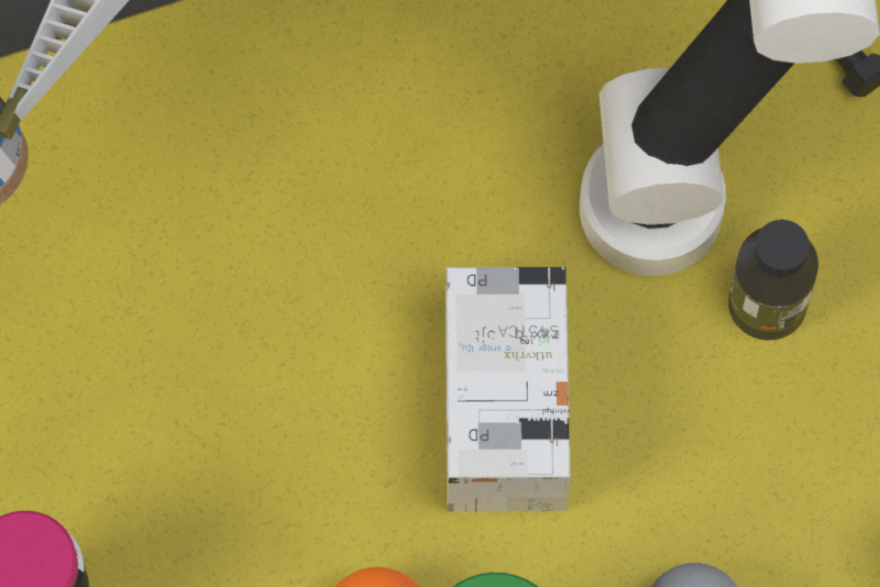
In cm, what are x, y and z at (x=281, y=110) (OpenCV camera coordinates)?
(-9.4, -10.8, 235.5)

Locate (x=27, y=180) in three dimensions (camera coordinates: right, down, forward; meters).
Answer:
(-0.243, -0.066, 2.339)

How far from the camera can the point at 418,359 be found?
2.30 metres

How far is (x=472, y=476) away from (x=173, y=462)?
18.5 cm

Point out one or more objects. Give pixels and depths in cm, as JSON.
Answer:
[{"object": "bottle", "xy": [773, 281], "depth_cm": 223.6}]

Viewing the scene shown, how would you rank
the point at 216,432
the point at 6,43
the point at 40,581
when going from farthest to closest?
the point at 6,43 > the point at 216,432 > the point at 40,581

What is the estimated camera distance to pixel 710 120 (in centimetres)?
214.6

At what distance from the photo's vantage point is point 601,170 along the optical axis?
2.31m

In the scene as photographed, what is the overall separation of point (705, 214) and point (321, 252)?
233 millimetres

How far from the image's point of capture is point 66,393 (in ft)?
7.53

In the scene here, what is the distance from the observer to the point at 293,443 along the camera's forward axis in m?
2.29

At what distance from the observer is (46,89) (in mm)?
2120

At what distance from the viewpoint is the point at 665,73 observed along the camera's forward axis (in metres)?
2.22

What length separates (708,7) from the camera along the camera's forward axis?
238.0 centimetres

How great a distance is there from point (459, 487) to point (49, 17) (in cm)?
35.2

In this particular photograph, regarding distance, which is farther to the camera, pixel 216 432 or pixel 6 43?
pixel 6 43

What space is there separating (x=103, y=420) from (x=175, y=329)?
6.9 cm
